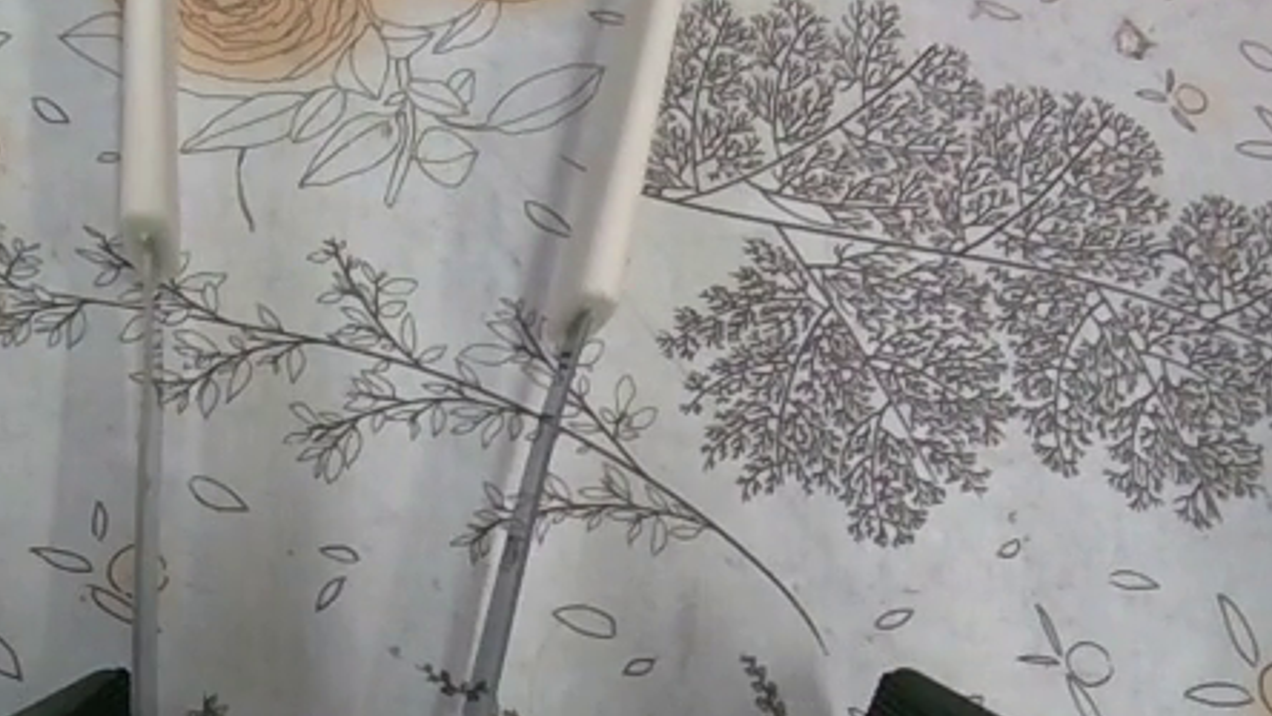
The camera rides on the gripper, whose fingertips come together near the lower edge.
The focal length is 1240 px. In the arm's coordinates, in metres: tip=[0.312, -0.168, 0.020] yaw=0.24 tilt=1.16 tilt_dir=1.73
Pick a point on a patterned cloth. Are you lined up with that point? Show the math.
Patterned cloth: pixel (1158, 373)
Where the gripper would land, going straight down: (495, 700)
Error right in the image ≈ 0.103 m
Error up in the image ≈ 0.052 m
Image right, in the arm's axes = (cos(yaw), sin(yaw)) = (cos(0.24), sin(0.24)) = (0.971, 0.238)
Image up, in the arm's axes = (-sin(yaw), cos(yaw)) = (-0.238, 0.971)
Move = error right × image right + error up × image up = 0.103 × (0.971, 0.238) + 0.052 × (-0.238, 0.971) = (0.088, 0.075) m
New position = tip + move = (0.312, -0.168) + (0.088, 0.075) = (0.400, -0.093) m
Length of the move = √(0.088² + 0.075²) = 0.116 m
Lined up (within 0.02 m)? 0.116 ≥ 0.02, so no
